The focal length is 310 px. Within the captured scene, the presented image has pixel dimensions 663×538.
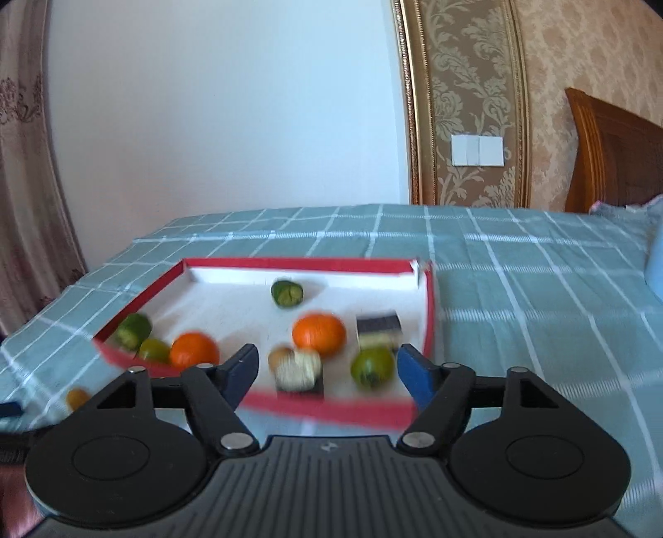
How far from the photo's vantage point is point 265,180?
2.808 ft

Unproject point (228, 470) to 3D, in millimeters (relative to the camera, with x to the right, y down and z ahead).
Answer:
(-18, 35, 46)

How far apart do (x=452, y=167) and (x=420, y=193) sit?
12.2cm

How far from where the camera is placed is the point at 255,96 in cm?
74.5

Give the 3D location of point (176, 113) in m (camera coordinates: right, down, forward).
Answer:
(-0.453, -0.487, 0.748)

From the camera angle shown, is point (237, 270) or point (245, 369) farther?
point (237, 270)

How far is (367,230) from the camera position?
1.661 ft

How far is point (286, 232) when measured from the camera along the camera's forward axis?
538 millimetres

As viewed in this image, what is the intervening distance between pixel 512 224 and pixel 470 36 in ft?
1.921

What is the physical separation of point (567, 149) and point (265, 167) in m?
1.020

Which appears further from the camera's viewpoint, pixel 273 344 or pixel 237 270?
pixel 237 270

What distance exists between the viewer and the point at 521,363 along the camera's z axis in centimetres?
21.3

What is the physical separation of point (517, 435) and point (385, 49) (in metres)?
0.935

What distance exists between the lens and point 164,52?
653 millimetres

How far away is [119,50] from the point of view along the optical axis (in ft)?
2.040

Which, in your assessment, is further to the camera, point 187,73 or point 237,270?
point 187,73

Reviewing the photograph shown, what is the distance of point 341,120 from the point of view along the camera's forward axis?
2.578 ft

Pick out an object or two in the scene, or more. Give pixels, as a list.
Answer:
- wooden headboard (613, 157)
